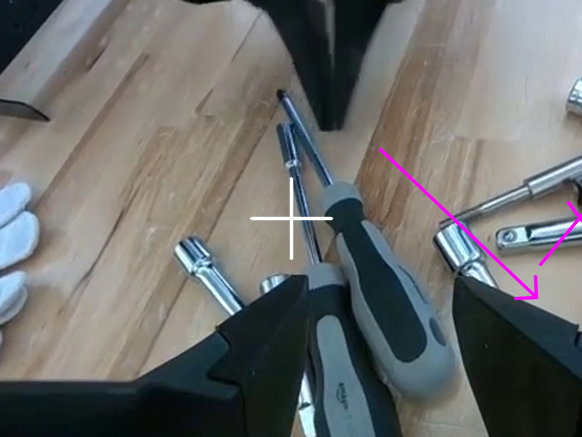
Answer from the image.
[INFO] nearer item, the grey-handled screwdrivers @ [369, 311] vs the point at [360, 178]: The grey-handled screwdrivers @ [369, 311].
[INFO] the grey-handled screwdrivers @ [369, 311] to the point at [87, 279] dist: 179 mm.
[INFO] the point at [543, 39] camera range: 234 mm.
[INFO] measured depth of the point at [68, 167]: 335 mm.
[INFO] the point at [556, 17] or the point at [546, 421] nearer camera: The point at [546, 421].
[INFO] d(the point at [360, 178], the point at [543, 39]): 129 mm.
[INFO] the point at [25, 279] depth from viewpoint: 292 mm.
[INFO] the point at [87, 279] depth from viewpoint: 274 mm.
